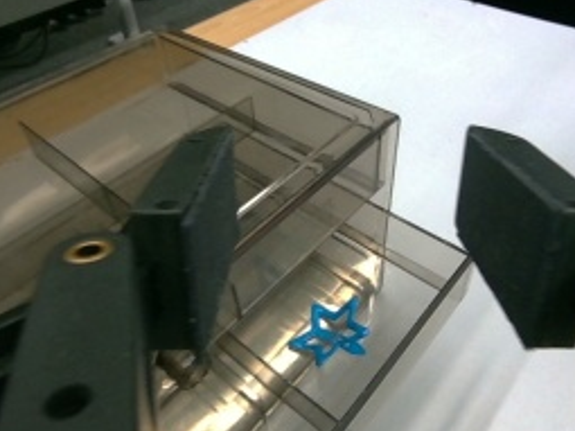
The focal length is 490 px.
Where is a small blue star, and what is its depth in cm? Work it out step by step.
Position in the image: (328, 339)
Endpoints: (295, 339), (358, 324)
Span in the image = sqrt((358 - 295)**2 + (339 - 324)**2) = 65 px
Actual span ~ 2.4 cm
Depth = focal length * actual span / span in the image = 490 * 2.4 / 65 = 18.1 cm
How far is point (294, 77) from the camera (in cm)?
20.1
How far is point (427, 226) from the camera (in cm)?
27.8
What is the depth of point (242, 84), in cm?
21.1
